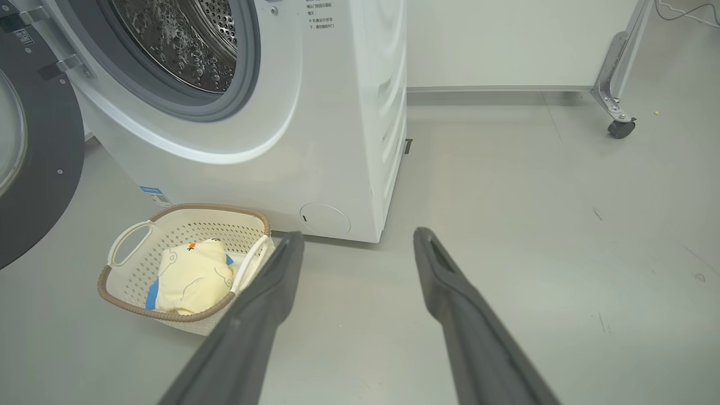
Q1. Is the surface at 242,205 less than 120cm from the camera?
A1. Yep.

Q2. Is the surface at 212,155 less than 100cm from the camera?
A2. Yep.

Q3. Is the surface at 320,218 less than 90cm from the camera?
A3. Yep.

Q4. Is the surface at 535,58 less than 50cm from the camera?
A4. Nope.

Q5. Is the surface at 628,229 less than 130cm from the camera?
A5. Yep.

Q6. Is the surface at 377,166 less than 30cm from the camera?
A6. Nope.

